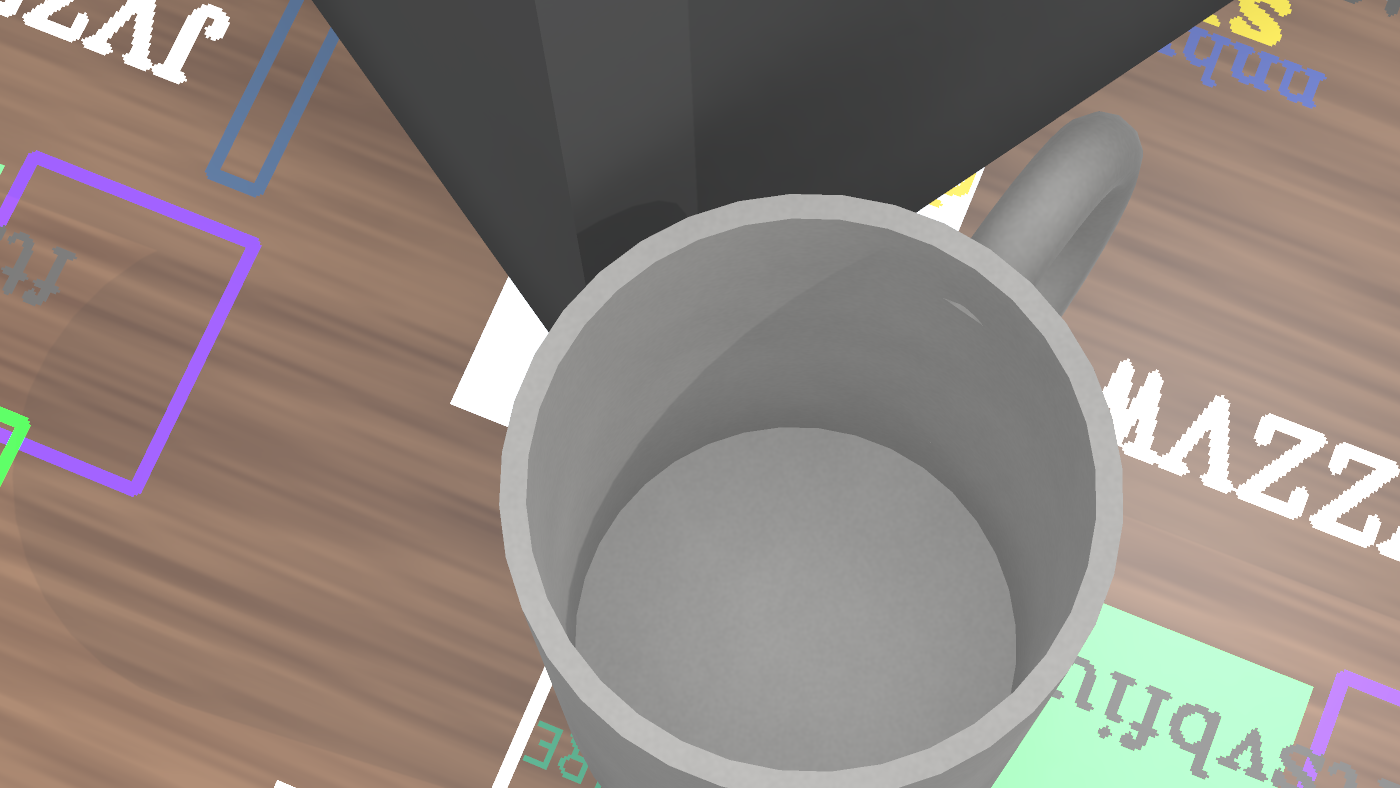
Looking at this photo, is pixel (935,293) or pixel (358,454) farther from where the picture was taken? That's pixel (358,454).
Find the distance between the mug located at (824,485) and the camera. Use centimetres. Its depth is about 38.9 cm.
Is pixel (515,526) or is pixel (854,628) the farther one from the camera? I think pixel (854,628).
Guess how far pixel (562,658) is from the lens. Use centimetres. About 29.1 cm from the camera.
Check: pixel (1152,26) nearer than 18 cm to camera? no
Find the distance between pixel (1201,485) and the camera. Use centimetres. Around 39.2 cm.
